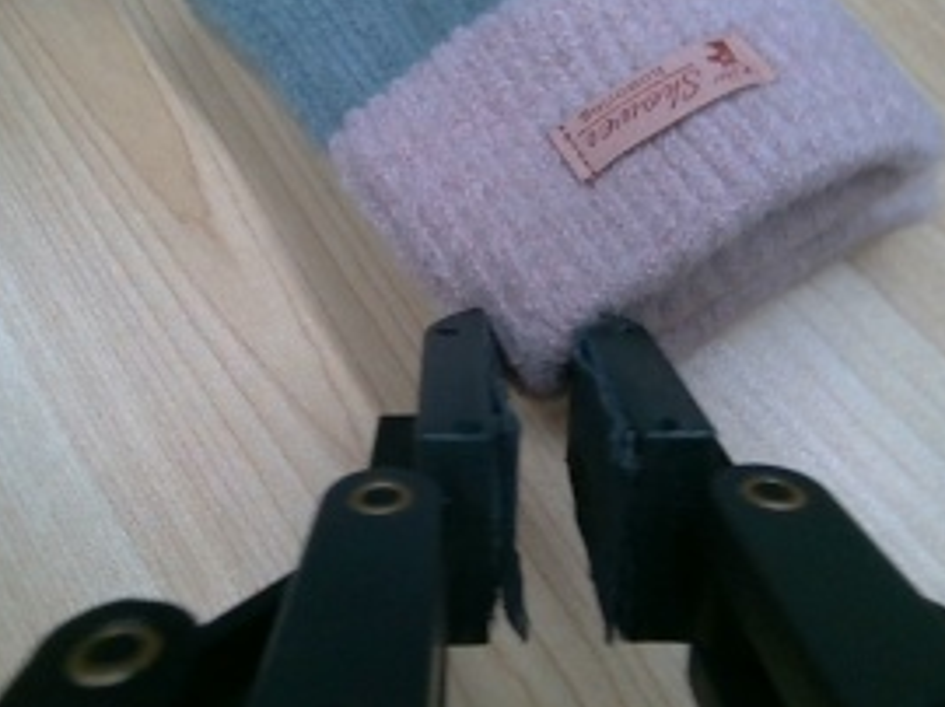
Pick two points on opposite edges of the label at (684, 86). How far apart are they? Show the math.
Physical size ~ 3.2 cm
Edge pixels: (560, 155), (753, 49)
Size in pixels = sqrt((753 - 560)**2 + (155 - 49)**2) = 220 px
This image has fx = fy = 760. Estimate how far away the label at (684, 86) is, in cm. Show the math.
Distance from the camera = focal length * physical size / size in pixels = 760 * 3.2 / 220 = 11.1 cm
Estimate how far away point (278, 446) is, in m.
0.13
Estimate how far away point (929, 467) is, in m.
0.13
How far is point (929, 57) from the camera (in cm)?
15.6
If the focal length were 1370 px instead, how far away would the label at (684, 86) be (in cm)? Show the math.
Distance from the camera = focal length * physical size / size in pixels = 1370 * 3.2 / 220 = 19.9 cm
